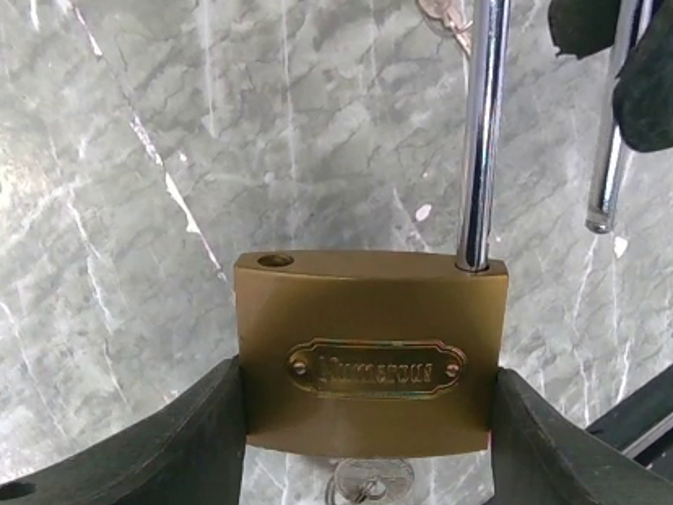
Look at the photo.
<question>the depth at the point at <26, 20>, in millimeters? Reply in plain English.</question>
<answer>The distance from the camera to the point at <26, 20> is 222 mm.</answer>
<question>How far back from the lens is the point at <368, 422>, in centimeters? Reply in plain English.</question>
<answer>The depth of the point at <368, 422> is 13.8 cm.</answer>
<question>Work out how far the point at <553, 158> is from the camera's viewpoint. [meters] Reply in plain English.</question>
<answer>The point at <553, 158> lies at roughly 0.285 m from the camera.</answer>
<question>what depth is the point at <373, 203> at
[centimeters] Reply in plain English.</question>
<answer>From where the picture was taken, the point at <373, 203> is about 26.0 cm away.</answer>
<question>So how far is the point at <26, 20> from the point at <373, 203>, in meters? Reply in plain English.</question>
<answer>The vector from the point at <26, 20> to the point at <373, 203> has a length of 0.133 m.</answer>
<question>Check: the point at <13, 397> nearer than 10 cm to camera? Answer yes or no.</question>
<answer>no</answer>
